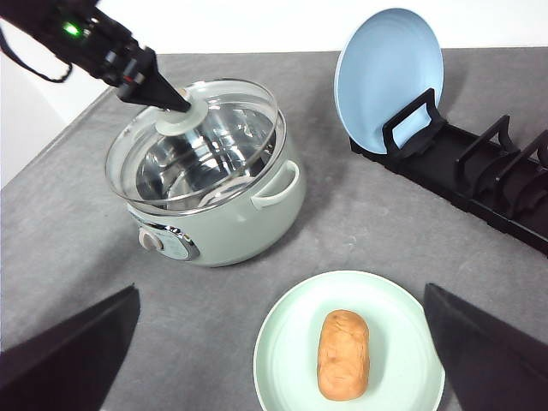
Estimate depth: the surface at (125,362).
498 mm
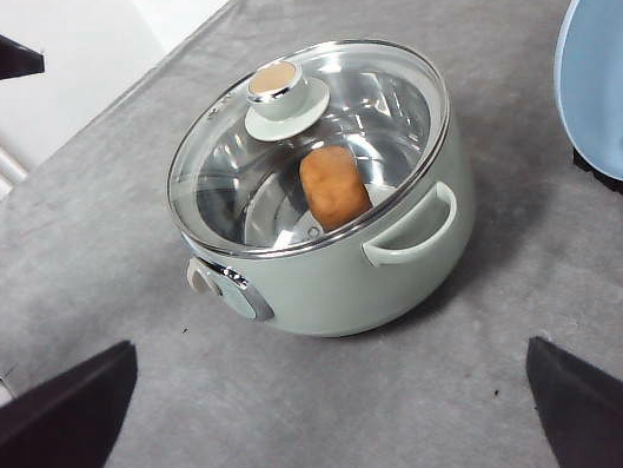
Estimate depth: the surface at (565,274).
417 mm
